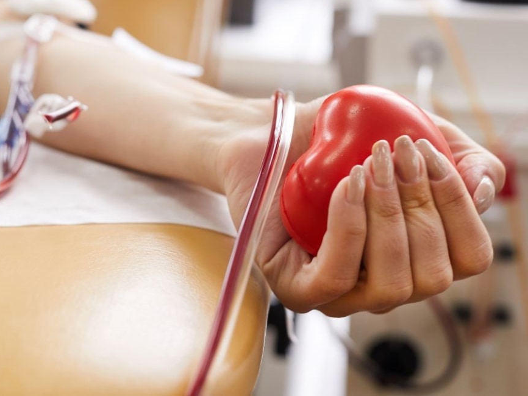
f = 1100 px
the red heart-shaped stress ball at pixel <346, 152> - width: 66 mm.
